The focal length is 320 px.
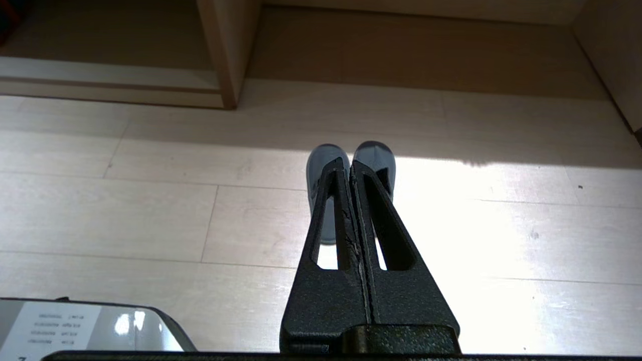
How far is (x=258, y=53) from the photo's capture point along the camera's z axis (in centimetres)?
105.5

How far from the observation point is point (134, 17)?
999 millimetres

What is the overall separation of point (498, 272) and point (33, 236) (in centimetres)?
104.1

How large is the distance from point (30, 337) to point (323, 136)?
2.281ft

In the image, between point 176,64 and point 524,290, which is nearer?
point 524,290

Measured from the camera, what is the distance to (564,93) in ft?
3.382

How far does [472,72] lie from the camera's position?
1060 mm

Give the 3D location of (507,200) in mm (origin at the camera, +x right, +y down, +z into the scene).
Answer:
(474, 53, 819)

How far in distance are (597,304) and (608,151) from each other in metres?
0.473

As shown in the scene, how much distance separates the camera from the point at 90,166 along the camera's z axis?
31.91 inches

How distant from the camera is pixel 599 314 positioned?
68.4cm

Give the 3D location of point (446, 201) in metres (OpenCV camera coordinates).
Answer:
(0.313, 0.053, 0.810)

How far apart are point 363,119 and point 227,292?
583 mm

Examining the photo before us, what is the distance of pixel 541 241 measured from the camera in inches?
30.12

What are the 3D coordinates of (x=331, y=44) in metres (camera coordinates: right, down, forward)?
(0.032, -0.460, 1.097)

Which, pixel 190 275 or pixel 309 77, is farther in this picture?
pixel 309 77

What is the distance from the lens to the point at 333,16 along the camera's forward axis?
1.179 meters

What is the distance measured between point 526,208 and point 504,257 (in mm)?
158

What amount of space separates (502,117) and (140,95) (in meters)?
1.048

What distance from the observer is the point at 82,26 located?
0.965 meters
